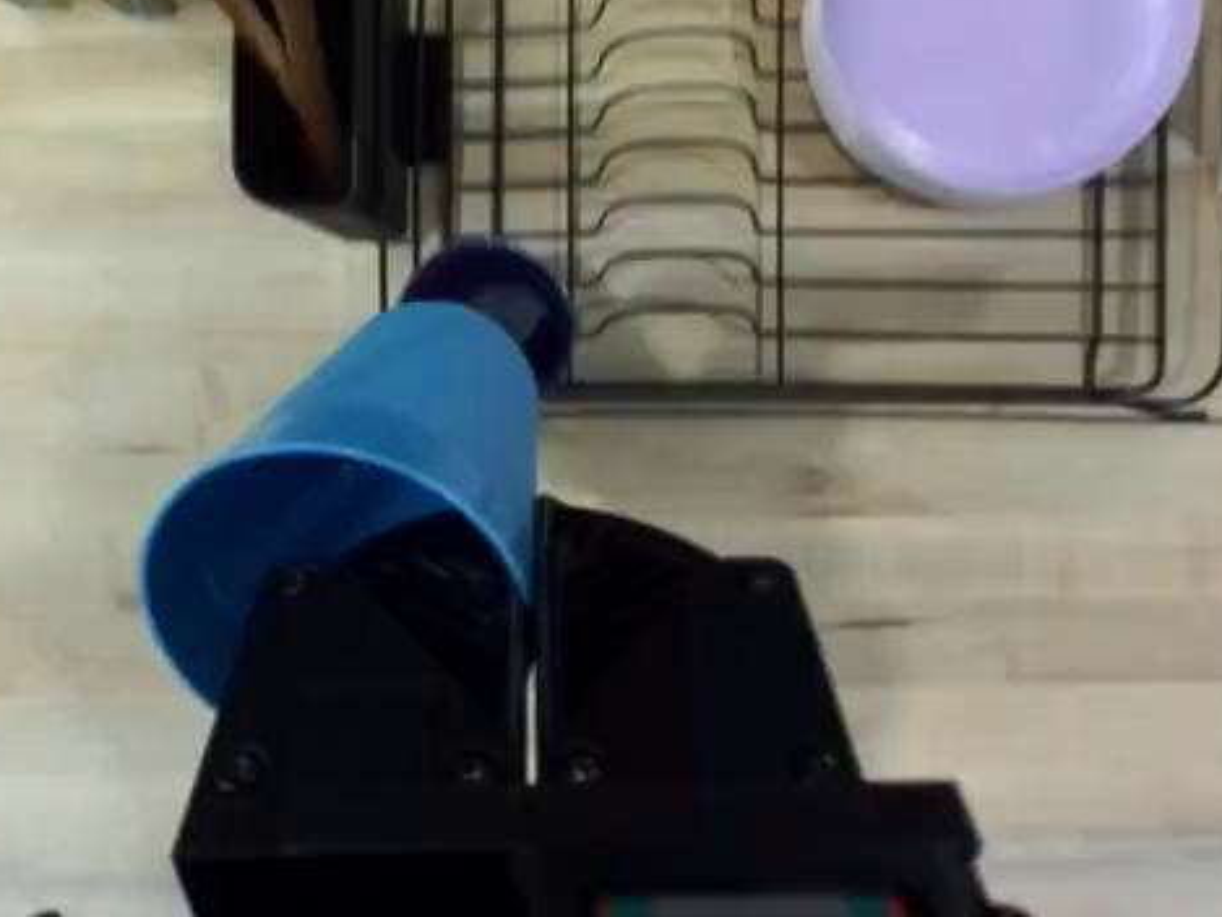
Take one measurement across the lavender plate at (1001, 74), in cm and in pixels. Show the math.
Actual size ≈ 16.3 cm
Edges: (814, 92), (1179, 92)
Apparent size = 1179 − 814 = 365 px
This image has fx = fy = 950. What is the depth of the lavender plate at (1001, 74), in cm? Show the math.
Distance from the camera = focal length × actual size / apparent size = 950 × 16.3 / 365 = 42.4 cm
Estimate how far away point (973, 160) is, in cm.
44.1
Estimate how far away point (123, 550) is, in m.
0.532
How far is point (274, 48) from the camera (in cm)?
40.0
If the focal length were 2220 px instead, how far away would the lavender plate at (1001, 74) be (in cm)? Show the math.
Distance from the camera = focal length × actual size / apparent size = 2220 × 16.3 / 365 = 99.1 cm
